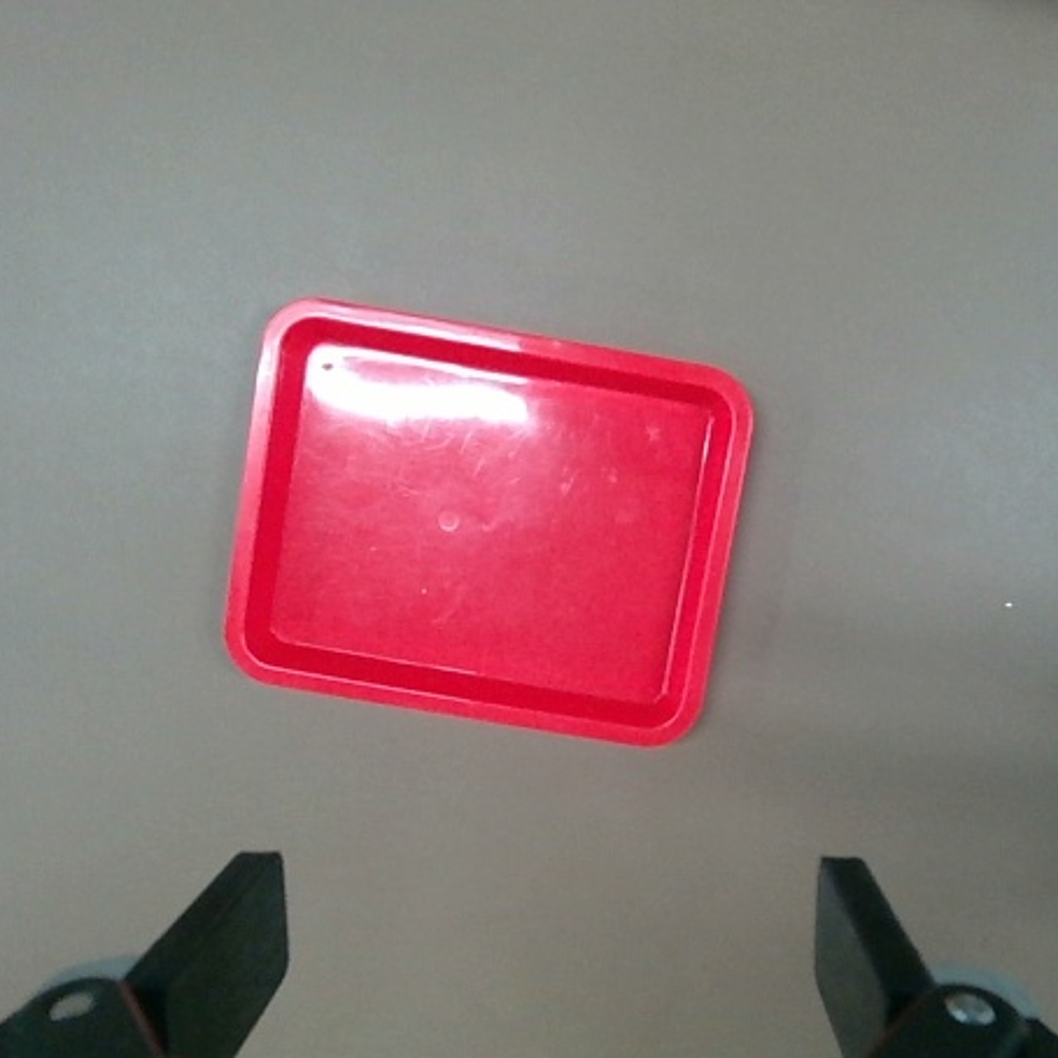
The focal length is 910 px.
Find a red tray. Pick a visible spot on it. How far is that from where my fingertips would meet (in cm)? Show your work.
Where the fingertips would meet: pixel (551, 910), depth ≈ 16.4 cm
Red tray: pixel (490, 513), depth ≈ 64.3 cm
Ahead = object depth − fingertip depth = 64.3 − 16.4 = 47.9 cm
Right of the fingertips ≈ -7.4 cm
Down from the fingertips ≈ -10.2 cm
Distance = √(ahead² + right² + down²) = √(47.9² + (-7.4)² + (-10.2)²) = 49.5 cm
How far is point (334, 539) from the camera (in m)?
0.643
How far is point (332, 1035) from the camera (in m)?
0.682
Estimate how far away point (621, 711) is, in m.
0.648
